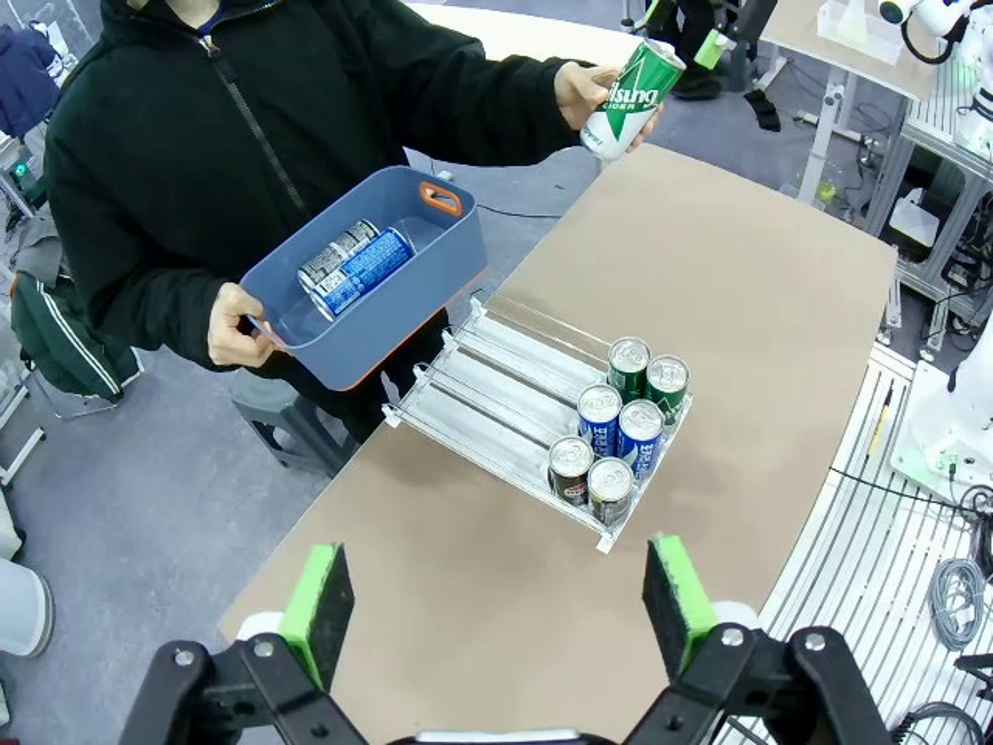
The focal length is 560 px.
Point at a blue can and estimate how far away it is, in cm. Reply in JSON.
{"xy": [640, 422], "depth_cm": 61.7}
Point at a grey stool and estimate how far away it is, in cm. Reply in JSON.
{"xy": [270, 404], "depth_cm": 146.9}
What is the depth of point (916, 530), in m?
0.721
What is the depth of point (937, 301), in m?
1.636
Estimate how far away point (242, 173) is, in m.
0.631
